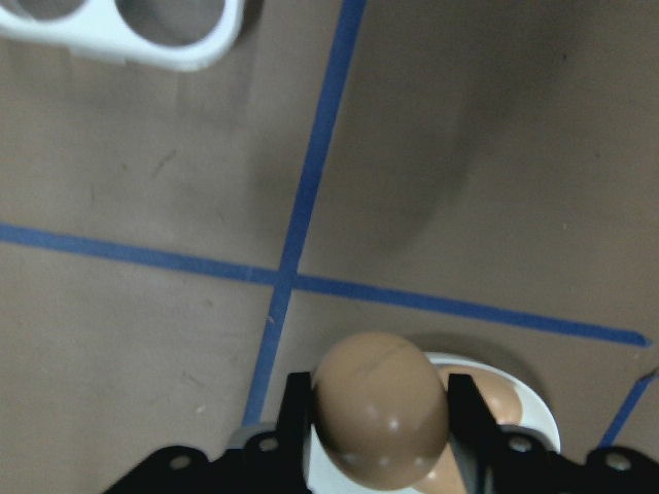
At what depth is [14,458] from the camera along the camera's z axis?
28.2cm

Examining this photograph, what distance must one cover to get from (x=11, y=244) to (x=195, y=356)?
0.107m

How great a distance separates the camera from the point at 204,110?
0.218 metres

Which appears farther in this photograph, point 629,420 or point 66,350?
point 629,420

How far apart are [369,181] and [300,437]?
148mm

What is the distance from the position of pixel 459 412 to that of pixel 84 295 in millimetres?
202

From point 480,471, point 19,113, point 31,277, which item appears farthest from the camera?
point 31,277

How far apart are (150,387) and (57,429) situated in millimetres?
63

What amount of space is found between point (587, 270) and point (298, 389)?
203mm

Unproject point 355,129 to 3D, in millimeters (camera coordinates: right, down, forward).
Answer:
(10, -57, 227)

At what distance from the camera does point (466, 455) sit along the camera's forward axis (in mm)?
123

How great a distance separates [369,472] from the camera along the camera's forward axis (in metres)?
0.127

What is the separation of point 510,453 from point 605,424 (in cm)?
26.3

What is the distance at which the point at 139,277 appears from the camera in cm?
24.6

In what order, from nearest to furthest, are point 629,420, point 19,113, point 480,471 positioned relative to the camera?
1. point 480,471
2. point 19,113
3. point 629,420

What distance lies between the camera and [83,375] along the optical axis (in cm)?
26.5

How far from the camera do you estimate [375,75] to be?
21.9 cm

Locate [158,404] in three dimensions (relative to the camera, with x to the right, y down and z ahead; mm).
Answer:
(-102, 92, 277)

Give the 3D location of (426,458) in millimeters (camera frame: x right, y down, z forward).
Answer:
(25, 56, 126)

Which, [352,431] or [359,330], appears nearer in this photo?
[352,431]

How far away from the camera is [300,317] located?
0.263m

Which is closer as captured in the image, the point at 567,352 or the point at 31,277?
the point at 31,277

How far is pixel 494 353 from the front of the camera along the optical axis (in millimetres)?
284
